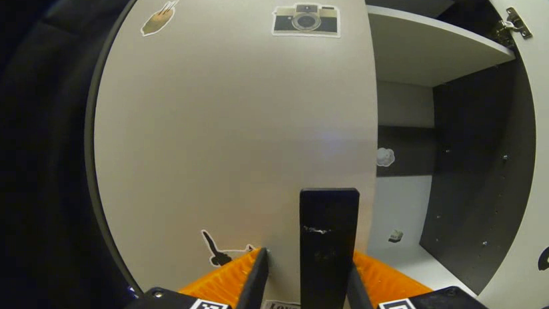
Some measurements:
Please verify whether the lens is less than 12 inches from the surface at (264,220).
yep

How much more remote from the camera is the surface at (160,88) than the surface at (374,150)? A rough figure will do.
1 inch

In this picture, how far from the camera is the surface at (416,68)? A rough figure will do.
10 inches

